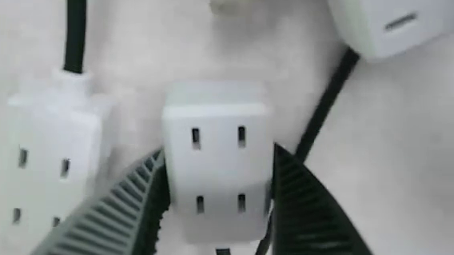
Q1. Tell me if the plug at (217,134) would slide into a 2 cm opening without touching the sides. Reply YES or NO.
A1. NO

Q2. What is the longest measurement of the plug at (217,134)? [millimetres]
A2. 51 mm

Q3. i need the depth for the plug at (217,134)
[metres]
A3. 0.100 m

